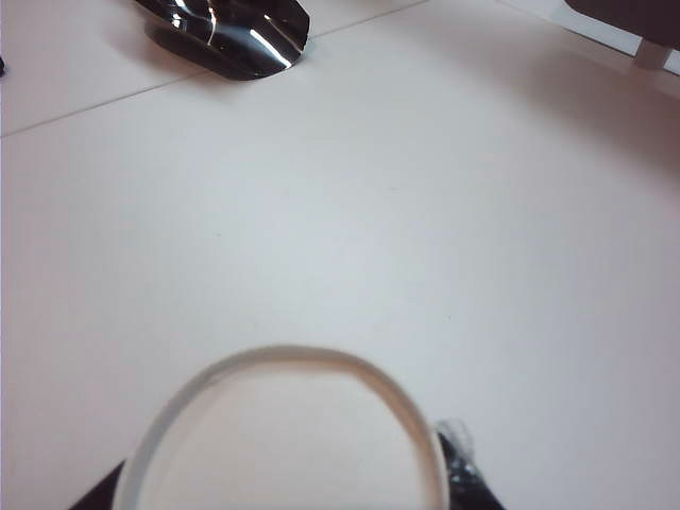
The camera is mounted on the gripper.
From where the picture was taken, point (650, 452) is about seven inches away.
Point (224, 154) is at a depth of twelve inches.
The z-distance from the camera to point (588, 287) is nine inches.
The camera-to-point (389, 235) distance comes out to ten inches.
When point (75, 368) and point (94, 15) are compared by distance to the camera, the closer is point (75, 368).
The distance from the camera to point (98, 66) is fifteen inches.
